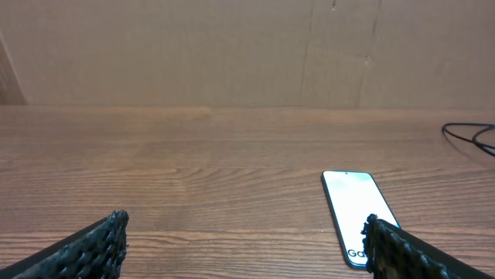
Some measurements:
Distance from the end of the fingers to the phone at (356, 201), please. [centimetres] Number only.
28.4

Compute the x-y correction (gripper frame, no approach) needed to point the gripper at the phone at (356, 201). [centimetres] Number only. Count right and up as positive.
(14.6, -14.8)

